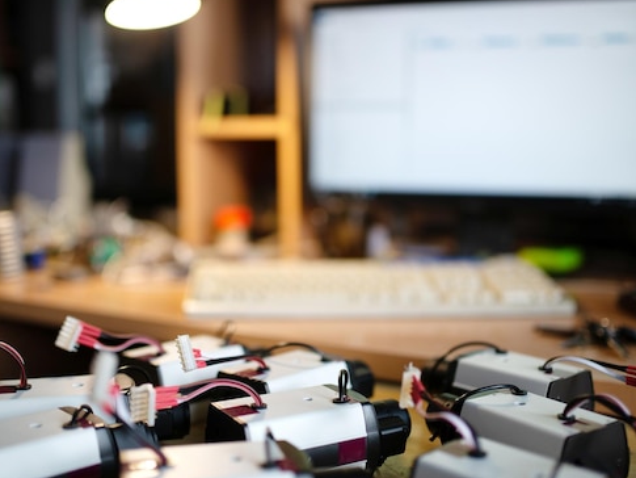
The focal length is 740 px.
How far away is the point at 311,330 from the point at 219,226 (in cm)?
60

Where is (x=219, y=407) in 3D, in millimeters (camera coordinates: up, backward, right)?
(-125, -548, -73)

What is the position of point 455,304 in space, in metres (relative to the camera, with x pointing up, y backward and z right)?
(-0.09, -1.00, 0.19)

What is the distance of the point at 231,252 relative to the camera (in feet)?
4.59

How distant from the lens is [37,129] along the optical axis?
1.99 metres

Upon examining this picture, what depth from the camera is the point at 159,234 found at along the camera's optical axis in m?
1.50

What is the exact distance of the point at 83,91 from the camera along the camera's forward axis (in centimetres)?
201

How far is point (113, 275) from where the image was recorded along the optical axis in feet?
4.22

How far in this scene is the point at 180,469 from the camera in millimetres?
447

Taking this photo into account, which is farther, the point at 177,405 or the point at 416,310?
the point at 416,310

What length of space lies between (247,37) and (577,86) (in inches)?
31.4

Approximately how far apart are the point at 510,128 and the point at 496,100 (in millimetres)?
53

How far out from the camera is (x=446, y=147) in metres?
1.29

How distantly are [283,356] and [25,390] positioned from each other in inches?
9.0

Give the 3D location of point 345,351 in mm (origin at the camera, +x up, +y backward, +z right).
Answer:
(-131, -867, 32)

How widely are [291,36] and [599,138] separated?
1.95ft

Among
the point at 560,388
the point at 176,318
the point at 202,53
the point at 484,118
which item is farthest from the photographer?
the point at 202,53

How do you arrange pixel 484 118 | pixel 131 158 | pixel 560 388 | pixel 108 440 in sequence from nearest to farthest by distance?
pixel 108 440
pixel 560 388
pixel 484 118
pixel 131 158

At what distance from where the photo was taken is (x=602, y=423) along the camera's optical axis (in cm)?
54

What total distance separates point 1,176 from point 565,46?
122cm

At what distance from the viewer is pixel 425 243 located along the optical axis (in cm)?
149

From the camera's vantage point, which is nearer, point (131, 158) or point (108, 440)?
point (108, 440)

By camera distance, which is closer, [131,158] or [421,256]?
[421,256]
